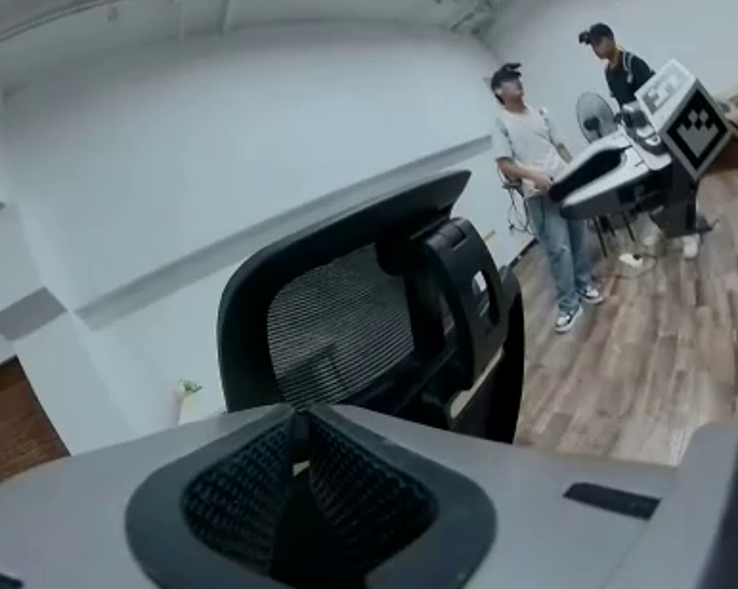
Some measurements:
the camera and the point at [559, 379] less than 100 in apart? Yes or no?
yes
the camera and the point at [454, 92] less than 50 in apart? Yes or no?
no
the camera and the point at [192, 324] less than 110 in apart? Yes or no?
yes
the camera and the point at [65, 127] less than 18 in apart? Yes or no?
no
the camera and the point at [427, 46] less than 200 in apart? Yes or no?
yes
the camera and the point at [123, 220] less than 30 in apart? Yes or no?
no
